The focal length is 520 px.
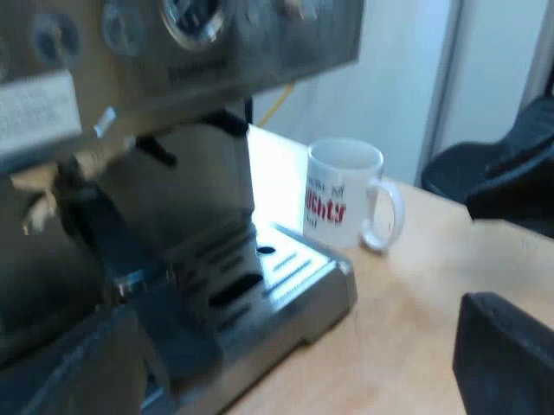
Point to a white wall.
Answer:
(381, 86)

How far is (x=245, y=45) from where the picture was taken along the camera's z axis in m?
0.283

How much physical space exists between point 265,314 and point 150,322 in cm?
21.1

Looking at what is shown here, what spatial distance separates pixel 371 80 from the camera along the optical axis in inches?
54.97

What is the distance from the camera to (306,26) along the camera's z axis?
31.7 cm

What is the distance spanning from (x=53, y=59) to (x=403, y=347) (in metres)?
0.358

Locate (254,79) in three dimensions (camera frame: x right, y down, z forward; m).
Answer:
(-0.017, -0.081, 0.299)

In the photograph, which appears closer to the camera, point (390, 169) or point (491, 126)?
point (491, 126)

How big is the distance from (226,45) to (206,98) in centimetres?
2.9

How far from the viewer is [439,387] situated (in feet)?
1.372

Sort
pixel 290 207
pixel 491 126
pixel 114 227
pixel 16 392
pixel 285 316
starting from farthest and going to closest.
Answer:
pixel 491 126
pixel 290 207
pixel 285 316
pixel 114 227
pixel 16 392

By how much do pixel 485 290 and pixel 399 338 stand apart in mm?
123

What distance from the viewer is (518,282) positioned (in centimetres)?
53.9

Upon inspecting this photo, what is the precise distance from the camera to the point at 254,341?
37.9cm

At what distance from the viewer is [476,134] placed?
4.321 ft

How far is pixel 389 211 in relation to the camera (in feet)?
2.111

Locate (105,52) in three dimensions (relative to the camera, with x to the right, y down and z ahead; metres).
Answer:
(-0.074, -0.070, 0.219)

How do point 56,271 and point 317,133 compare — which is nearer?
point 56,271
